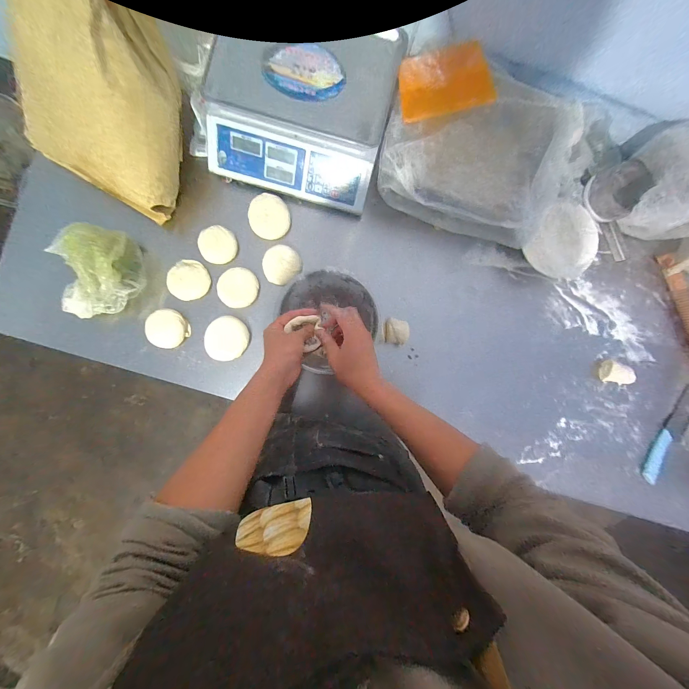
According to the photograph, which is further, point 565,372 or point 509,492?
point 565,372

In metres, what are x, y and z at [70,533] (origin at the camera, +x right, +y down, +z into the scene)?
(-1.262, 0.869, 1.343)

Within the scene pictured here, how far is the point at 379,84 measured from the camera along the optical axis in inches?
21.65

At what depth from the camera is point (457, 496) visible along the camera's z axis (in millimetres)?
378

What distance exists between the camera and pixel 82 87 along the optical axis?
17.46 inches

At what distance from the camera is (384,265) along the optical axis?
666 millimetres

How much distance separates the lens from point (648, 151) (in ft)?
1.987

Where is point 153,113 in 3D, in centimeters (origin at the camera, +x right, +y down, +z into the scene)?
(-31.4, -37.9, 47.9)

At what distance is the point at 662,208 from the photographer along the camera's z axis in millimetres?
553

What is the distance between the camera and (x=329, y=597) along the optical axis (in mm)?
208

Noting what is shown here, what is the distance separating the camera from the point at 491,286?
670mm

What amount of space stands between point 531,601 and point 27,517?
7.007 feet

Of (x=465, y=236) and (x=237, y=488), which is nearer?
(x=237, y=488)

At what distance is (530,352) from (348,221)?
0.523 metres

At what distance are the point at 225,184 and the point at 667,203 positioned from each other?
0.878 meters

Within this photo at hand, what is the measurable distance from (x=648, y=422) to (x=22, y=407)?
2412 millimetres

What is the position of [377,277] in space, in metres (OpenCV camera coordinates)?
(0.076, -0.152, 0.666)

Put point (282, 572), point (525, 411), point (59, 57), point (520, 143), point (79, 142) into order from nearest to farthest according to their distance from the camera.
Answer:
point (282, 572) < point (59, 57) < point (79, 142) < point (520, 143) < point (525, 411)

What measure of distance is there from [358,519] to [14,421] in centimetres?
197.1

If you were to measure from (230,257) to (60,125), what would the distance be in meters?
0.327

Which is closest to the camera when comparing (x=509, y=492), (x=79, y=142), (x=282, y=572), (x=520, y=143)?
(x=282, y=572)

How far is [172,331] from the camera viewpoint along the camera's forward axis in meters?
0.625

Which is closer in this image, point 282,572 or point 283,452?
point 282,572
